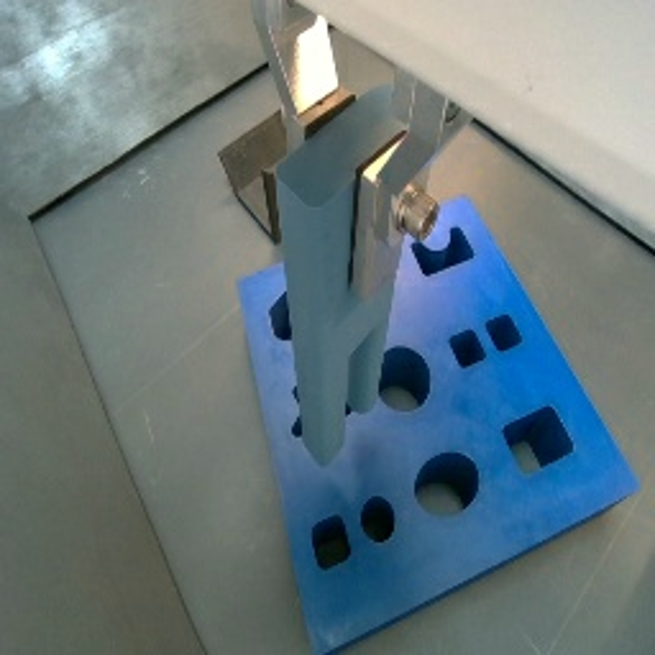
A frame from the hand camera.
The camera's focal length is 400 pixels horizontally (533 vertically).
[request] Give the depth of the spot at [461, 292] relative to the camera. (in centimeters) No need to be exact. Say it as you would aloud.
[reply] Thirty-four centimetres
[request] Give the depth of the spot at [520, 157] relative to the camera. (in centimeters) No need to be exact. Say it as you would aloud.
[reply] Forty-eight centimetres
[request] Give the depth of the spot at [213, 569] relative to the camera. (in centimeters) No need to be exact. Say it as you would aloud.
[reply] Thirty centimetres
[request] Give the depth of the spot at [553, 428] relative to the camera. (in centimeters) No need to be exact. Say it as you would aloud.
[reply] Twenty-nine centimetres
